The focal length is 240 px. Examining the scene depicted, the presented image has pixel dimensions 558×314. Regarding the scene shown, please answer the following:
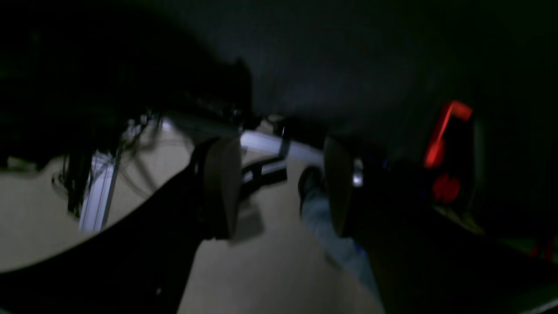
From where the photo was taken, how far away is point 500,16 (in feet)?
0.697

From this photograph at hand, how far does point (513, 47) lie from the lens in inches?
9.05

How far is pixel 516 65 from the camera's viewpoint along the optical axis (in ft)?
0.782

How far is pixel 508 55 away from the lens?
0.230m

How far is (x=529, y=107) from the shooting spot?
0.266 m

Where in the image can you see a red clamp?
(435, 153)

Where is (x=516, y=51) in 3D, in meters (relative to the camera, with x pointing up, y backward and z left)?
(0.105, -0.232, -0.235)

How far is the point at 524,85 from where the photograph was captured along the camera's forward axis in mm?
251

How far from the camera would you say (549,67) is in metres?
0.258

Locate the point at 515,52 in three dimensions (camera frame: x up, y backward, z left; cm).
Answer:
(10.3, -23.3, -23.4)

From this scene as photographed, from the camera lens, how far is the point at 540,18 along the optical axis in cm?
23.0
